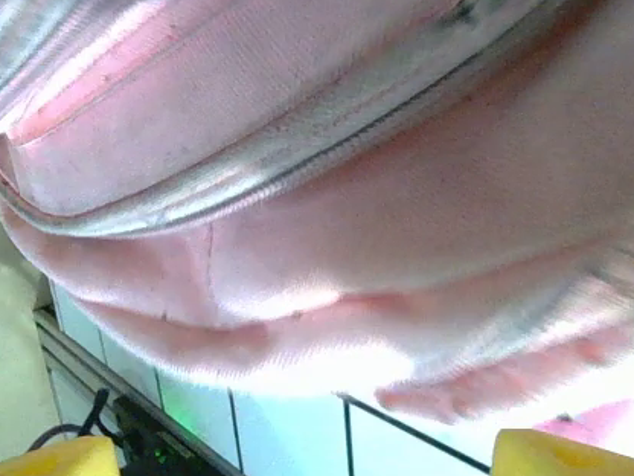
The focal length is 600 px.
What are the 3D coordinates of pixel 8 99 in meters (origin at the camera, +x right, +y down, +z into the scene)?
(-0.092, -0.041, 0.174)

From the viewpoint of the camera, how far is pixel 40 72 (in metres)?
0.162

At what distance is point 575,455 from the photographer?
81 mm

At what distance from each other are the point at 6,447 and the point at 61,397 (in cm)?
8.7

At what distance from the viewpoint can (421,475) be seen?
0.253m

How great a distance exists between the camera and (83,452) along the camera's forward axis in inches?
3.21

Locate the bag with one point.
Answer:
[378,145]

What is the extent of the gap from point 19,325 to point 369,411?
520 mm

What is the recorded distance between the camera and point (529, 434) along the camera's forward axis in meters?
0.087

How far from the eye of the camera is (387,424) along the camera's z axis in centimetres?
26.0

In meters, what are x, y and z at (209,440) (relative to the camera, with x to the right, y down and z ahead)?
(-0.073, 0.136, 0.402)

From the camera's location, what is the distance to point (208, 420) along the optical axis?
395 mm

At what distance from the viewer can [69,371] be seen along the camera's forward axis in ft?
2.014
